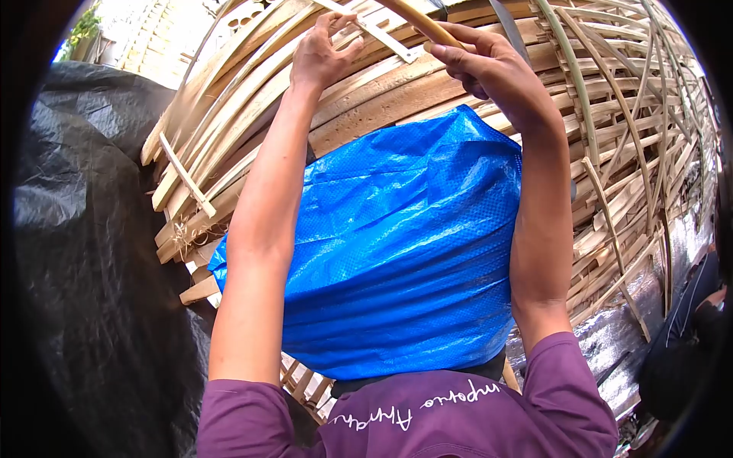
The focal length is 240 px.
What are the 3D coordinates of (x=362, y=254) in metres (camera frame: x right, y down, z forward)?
(-0.015, 0.033, 0.268)

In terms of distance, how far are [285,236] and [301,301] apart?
12.5cm

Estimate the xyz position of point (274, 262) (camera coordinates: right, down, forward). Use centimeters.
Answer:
(-10.0, 3.8, 21.6)

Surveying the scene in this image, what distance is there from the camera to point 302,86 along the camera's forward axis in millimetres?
263

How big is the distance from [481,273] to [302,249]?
0.842 feet

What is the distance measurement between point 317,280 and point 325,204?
11.8 centimetres

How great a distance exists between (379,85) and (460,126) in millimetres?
142

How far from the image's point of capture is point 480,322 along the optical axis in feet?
1.004

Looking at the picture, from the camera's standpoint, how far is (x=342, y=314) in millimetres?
324

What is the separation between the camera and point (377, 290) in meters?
0.294

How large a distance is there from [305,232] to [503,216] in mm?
273

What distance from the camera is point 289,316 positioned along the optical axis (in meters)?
0.334

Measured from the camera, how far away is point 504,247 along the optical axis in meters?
0.255

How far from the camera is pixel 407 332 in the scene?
327 millimetres

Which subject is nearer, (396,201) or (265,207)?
(265,207)

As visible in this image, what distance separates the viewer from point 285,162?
23.6cm

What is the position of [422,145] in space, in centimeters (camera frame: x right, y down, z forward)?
(6.7, -11.3, 31.4)

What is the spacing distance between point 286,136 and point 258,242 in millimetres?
124

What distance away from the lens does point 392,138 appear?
0.322 metres

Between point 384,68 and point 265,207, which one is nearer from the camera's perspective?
point 265,207
